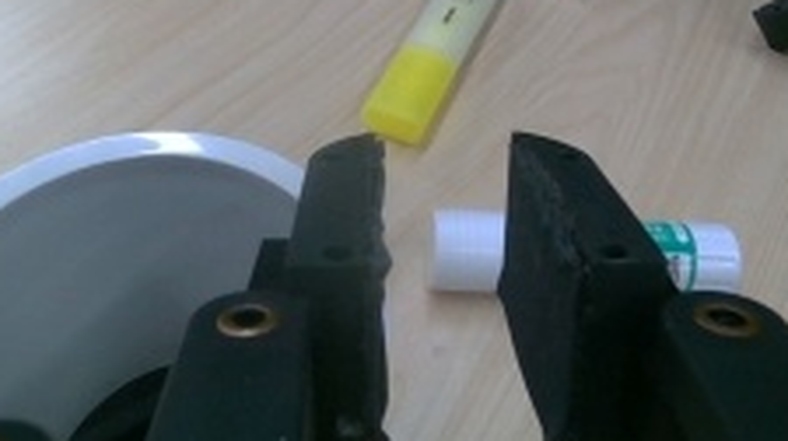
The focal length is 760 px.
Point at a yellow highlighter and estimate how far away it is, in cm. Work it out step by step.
Location: (404, 103)
Edge pixels: (410, 33), (461, 64)
Apparent size = √((461 - 410)² + (64 - 33)²) = 60 px
Actual size ≈ 2.4 cm
Depth = focal length × actual size / apparent size = 760 × 2.4 / 60 = 30.4 cm
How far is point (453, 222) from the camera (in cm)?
23.9
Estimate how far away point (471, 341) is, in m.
0.24
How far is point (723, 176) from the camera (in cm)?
29.5
